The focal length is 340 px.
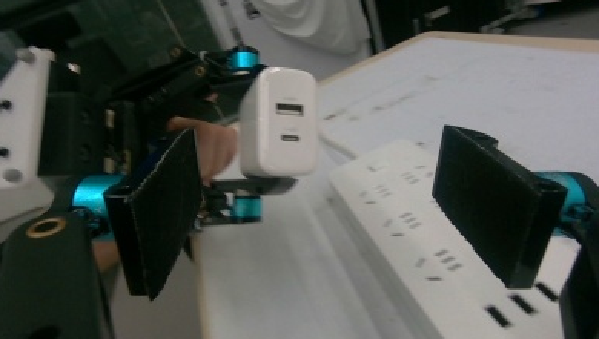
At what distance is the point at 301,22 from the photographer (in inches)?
67.25

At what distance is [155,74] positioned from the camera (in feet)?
0.618

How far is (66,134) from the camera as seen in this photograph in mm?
156

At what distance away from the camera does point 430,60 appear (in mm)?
547

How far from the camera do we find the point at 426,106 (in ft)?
1.402

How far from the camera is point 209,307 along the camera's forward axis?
0.895 ft

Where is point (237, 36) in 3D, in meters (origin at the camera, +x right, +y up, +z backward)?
(-0.339, 0.729, -1.799)

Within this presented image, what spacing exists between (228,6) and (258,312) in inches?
70.12

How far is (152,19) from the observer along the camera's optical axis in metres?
2.257

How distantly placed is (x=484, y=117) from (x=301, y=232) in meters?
0.235

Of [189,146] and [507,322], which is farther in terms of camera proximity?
[507,322]

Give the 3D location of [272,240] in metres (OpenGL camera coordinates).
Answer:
(-0.025, -0.066, -0.315)

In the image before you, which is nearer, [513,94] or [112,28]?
[513,94]

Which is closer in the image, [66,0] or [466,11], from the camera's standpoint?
[66,0]

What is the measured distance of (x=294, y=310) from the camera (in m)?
0.243

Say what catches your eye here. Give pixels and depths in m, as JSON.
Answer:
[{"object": "charger", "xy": [278, 123], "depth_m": 0.140}, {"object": "power strip", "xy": [427, 241], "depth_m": 0.218}]

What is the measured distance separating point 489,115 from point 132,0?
2.496 meters

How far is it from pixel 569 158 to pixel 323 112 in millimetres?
315
